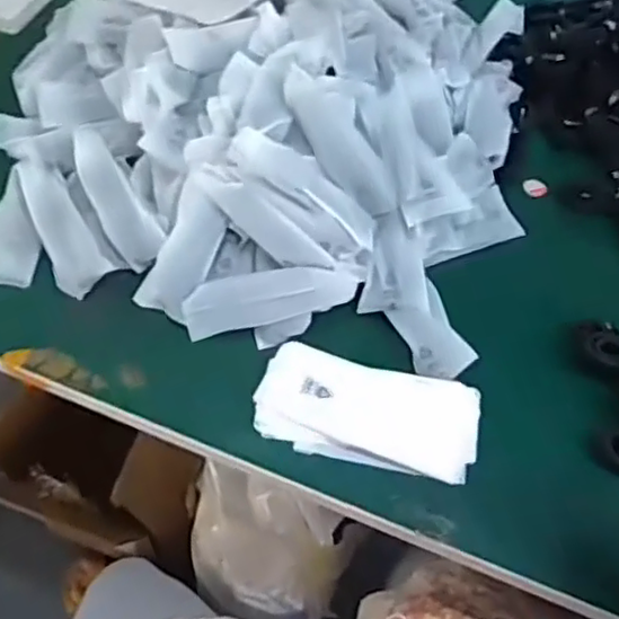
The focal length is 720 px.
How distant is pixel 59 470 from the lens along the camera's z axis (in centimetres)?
99.8

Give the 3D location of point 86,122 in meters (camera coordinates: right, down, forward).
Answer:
(-0.235, -0.197, 0.758)

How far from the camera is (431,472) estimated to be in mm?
601

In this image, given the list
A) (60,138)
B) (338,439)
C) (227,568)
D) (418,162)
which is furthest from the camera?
(227,568)

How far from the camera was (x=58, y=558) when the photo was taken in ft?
4.08

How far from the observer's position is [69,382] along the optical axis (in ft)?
2.06

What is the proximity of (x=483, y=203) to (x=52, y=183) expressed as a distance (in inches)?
17.02

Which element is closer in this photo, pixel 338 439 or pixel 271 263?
pixel 338 439

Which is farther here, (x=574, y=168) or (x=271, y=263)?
(x=574, y=168)

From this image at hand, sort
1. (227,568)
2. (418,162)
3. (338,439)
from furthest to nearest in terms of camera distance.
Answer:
(227,568), (418,162), (338,439)

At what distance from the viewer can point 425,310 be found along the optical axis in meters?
0.66

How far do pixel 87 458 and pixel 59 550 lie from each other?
344 mm

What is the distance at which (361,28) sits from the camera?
0.81 m

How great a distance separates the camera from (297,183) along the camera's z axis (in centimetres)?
63.4

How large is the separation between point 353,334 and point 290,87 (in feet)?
0.76

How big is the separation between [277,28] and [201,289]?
300 mm

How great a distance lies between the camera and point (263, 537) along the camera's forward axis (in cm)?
81.8

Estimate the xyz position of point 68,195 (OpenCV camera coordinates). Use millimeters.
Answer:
(-237, -112, 708)

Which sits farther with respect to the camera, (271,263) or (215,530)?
(215,530)

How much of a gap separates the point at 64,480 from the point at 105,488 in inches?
2.22

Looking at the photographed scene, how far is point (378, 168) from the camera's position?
0.66 meters

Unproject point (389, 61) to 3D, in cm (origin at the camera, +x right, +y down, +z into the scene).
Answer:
(8.7, -26.9, 78.9)

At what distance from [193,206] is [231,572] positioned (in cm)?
42.1
